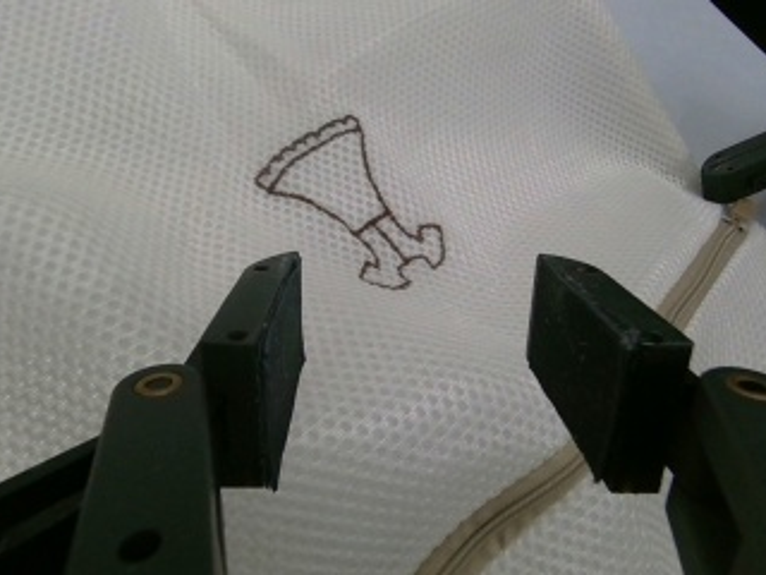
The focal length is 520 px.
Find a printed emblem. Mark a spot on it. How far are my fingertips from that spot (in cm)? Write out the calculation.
Where the fingertips would meet: at (413, 317), depth ≈ 11.2 cm
Printed emblem: at (350, 200), depth ≈ 20.8 cm
Ahead = object depth - fingertip depth = 20.8 - 11.2 = 9.6 cm
Right of the fingertips ≈ -1.6 cm
Down from the fingertips ≈ -4.1 cm
Total distance = sqrt(ahead^2 + right^2 + down^2) = sqrt(9.6^2 + (-1.6)^2 + (-4.1)^2) = 10.6 cm
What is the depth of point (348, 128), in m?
0.220
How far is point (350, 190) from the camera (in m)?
0.209
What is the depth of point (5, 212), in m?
0.151
